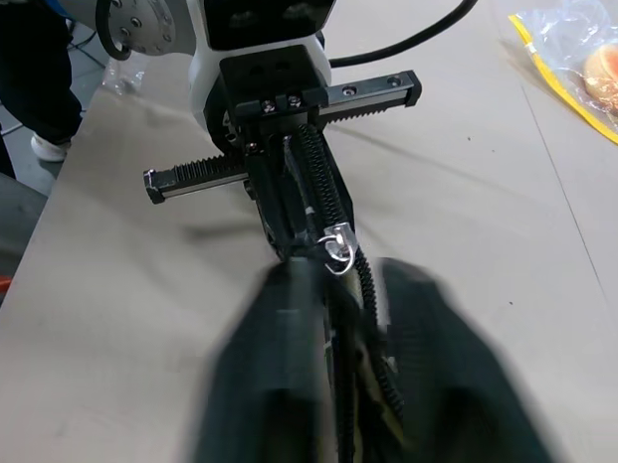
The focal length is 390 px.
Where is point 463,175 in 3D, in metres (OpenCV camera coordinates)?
(0.124, -0.045, 0.317)

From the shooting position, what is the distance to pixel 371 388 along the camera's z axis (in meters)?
0.087

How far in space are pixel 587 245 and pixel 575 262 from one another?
25mm

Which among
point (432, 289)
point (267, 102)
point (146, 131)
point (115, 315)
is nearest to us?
point (432, 289)

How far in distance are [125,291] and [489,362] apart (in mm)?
185

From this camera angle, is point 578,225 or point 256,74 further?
point 578,225

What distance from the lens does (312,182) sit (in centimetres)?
12.1

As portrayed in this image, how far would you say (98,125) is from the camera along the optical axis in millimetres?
253

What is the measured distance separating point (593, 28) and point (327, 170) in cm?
53.8

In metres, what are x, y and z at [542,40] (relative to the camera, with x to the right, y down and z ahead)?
(0.276, -0.226, 0.461)

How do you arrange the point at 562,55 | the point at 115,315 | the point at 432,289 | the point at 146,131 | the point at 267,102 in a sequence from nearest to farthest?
the point at 432,289
the point at 267,102
the point at 115,315
the point at 146,131
the point at 562,55

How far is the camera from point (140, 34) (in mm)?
208

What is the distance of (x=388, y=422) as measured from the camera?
81mm

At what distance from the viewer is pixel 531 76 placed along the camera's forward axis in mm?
425

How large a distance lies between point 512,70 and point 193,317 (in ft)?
1.363

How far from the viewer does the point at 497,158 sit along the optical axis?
0.341 metres

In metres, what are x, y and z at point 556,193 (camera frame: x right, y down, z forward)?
(0.214, -0.033, 0.340)

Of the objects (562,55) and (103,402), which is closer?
(103,402)

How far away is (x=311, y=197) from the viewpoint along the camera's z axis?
120mm

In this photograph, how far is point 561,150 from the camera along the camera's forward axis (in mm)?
374

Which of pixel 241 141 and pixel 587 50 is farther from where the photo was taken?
pixel 587 50

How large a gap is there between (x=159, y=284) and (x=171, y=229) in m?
0.035

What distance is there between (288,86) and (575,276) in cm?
27.2
